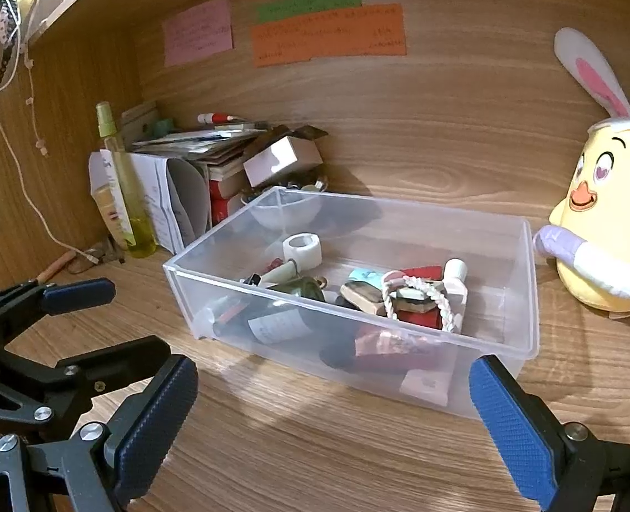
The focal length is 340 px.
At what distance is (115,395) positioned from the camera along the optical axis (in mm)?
235

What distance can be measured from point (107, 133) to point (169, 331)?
0.860ft

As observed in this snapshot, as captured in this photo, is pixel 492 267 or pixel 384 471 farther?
pixel 492 267

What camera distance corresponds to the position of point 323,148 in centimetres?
43.6

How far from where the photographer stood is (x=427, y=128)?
0.36m

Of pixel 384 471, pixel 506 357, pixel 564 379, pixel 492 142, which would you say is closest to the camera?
pixel 506 357

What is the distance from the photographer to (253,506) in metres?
0.16

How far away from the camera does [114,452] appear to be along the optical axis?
57 millimetres

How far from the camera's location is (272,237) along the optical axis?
366 millimetres

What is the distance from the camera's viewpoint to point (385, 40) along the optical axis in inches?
12.94

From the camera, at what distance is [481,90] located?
310 millimetres

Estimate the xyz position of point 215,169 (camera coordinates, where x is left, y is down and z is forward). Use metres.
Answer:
(0.121, -0.105, 0.397)

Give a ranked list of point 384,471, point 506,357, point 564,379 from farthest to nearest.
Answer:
point 564,379 > point 384,471 > point 506,357

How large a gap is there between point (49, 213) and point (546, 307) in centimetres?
65.2

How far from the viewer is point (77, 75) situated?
15.67 inches

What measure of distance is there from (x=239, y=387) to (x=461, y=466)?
16.4 cm

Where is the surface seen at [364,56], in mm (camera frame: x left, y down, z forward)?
(-55, -233, 350)

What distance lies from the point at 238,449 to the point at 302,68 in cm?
41.4

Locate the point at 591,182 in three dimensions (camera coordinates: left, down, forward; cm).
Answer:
(-22.8, -6.3, 21.2)

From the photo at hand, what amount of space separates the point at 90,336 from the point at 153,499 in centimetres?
21.1

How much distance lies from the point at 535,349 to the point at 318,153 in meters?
0.37

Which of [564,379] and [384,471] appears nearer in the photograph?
[384,471]

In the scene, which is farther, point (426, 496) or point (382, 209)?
point (382, 209)
